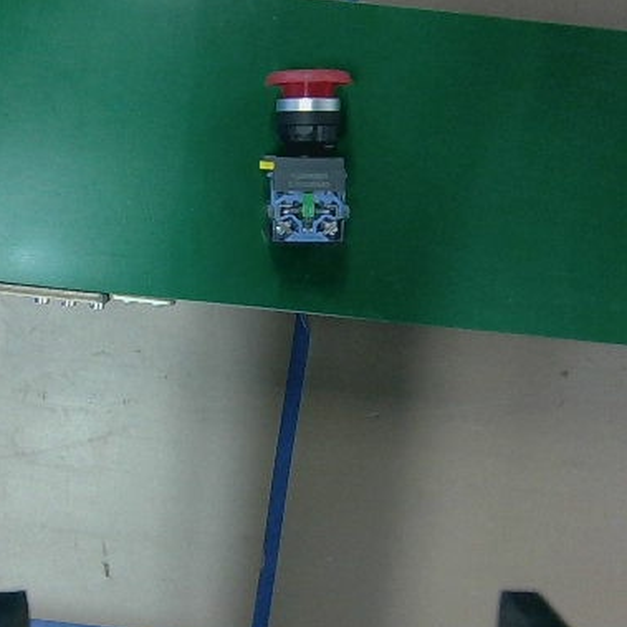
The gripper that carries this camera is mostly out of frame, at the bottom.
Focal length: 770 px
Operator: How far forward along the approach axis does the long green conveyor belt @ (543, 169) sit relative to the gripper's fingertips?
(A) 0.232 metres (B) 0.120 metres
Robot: (A) 0.232 metres
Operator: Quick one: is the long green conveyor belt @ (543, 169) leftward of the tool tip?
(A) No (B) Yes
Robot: (A) No
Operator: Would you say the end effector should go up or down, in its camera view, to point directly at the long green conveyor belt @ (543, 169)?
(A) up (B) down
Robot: (A) up
